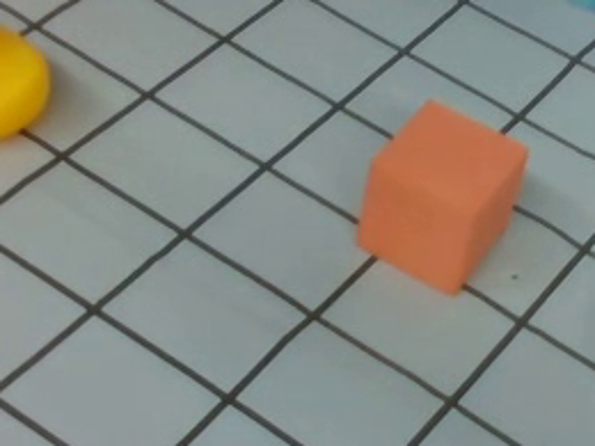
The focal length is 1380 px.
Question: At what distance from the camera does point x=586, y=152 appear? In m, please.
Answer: Estimated at 0.47 metres.

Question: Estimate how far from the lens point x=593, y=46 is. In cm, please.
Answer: The camera is 51 centimetres from point x=593, y=46.

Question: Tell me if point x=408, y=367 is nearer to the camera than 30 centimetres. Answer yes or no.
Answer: no

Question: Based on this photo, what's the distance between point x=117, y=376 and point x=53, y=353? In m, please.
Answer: roughly 0.02 metres

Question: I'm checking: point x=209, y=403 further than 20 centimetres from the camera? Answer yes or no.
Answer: yes

